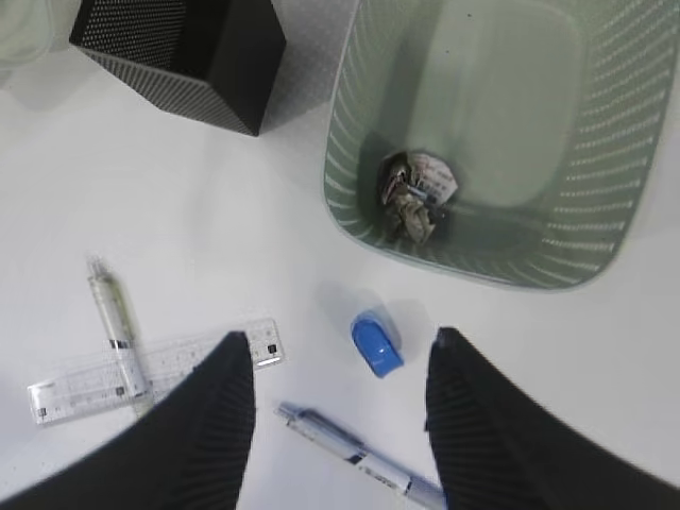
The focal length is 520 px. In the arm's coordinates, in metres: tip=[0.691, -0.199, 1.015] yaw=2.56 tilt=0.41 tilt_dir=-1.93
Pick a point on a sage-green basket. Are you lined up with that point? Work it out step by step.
Sage-green basket: at (351, 128)
Spot straight below the gripper: (363, 264)
Error right in the image ≈ -0.007 m
Error up in the image ≈ 0.085 m
Image right, in the arm's axes = (cos(yaw), sin(yaw)) = (cos(2.56), sin(2.56)) = (-0.836, 0.549)
Image up, in the arm's axes = (-sin(yaw), cos(yaw)) = (-0.549, -0.836)
Move = error right × image right + error up × image up = -0.007 × (-0.836, 0.549) + 0.085 × (-0.549, -0.836) = (-0.041, -0.075) m
Goal = tip + move = (0.691, -0.199) + (-0.041, -0.075) = (0.650, -0.274) m
Distance to move = √((-0.041)² + (-0.075)²) = 0.085 m
Lined up (within 0.02 m)? 0.085 ≥ 0.02, so no
